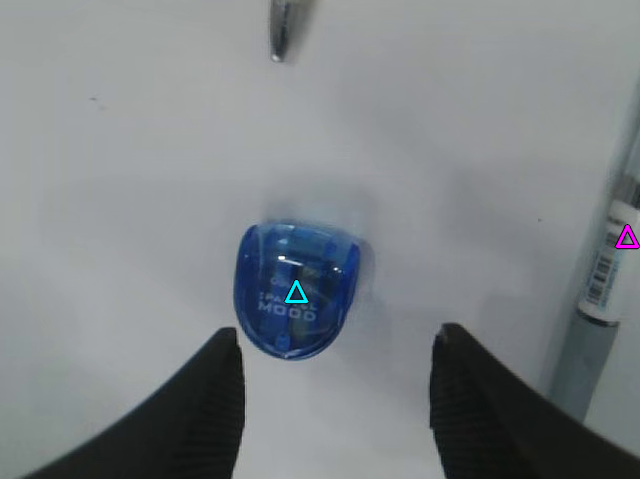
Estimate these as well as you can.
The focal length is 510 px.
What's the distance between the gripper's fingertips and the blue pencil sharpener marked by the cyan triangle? 1.3 in.
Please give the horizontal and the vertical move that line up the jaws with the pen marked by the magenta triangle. 3.2 in to the right / 0.5 in up.
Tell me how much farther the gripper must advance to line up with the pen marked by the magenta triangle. 1.0 in.
